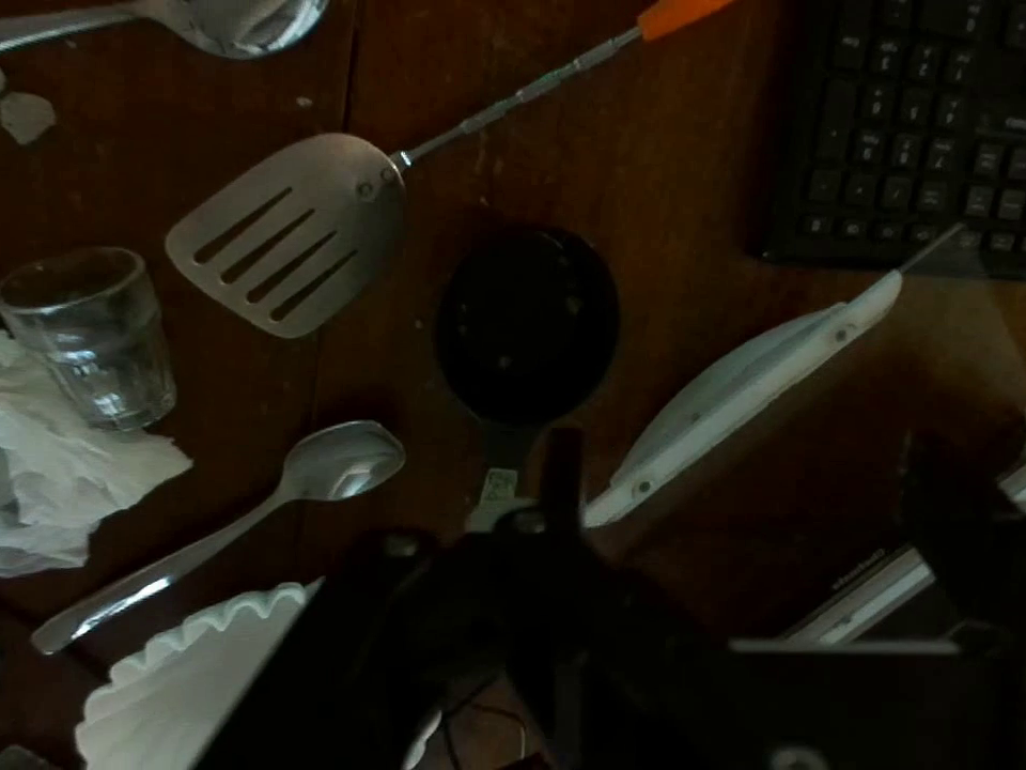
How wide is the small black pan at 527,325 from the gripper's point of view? around 3.4 in
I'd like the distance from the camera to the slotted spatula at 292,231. around 12.8 in
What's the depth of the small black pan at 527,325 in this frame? around 14.6 in
